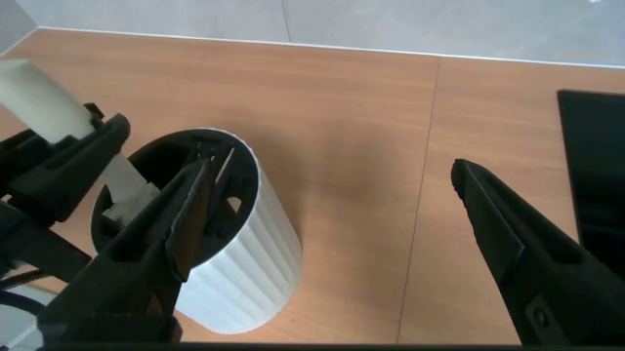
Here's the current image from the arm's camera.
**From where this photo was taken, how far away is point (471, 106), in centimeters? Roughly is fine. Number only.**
52

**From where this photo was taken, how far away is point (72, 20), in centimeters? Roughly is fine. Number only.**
84

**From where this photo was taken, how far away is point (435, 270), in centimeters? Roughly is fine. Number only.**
41

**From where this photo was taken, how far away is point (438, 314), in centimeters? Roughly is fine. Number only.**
38

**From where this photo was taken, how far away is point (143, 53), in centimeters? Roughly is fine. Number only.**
77

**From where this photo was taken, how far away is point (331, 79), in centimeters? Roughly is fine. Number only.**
60

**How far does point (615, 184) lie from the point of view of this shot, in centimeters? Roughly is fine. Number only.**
43

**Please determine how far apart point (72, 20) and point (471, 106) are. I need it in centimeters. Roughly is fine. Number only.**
100

